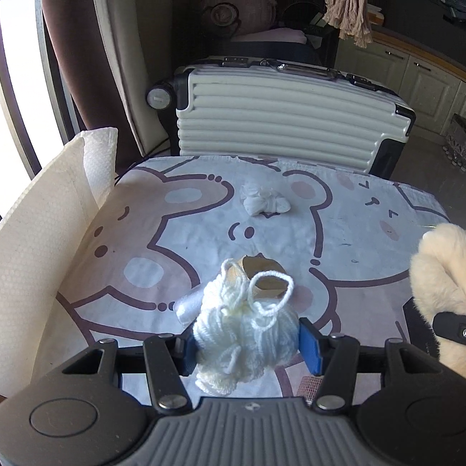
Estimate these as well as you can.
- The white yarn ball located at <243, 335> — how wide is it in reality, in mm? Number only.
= 51
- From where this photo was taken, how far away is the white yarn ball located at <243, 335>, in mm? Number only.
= 122
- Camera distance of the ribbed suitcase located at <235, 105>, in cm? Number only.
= 43.5
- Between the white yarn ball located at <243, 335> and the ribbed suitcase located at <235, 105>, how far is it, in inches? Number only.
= 17.8
